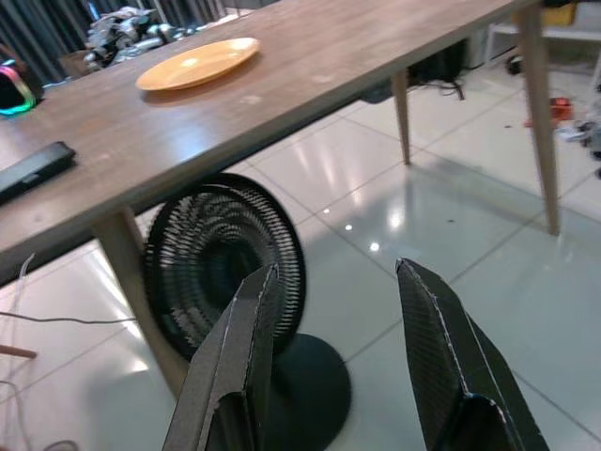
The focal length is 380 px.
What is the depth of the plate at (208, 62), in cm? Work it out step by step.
Real span ≈ 20.9 cm
Opposite edges: (138, 87), (258, 45)
Apparent span = sqrt((258 - 138)^2 + (87 - 45)^2) = 127 px
Distance from the camera = focal length * real span / apparent span = 380 * 20.9 / 127 = 62.5 cm
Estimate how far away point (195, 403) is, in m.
0.065
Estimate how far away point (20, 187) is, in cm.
40.9
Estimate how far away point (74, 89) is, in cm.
80.4
